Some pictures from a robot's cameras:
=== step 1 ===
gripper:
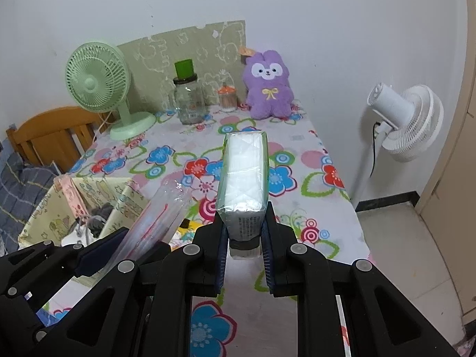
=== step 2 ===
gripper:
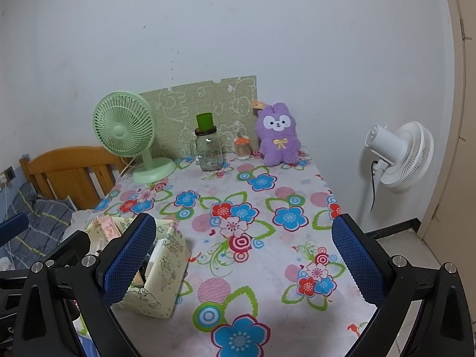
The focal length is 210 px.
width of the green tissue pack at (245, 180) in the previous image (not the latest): 0.024 meters.
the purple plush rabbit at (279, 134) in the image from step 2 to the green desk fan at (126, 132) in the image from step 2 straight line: 0.480 meters.
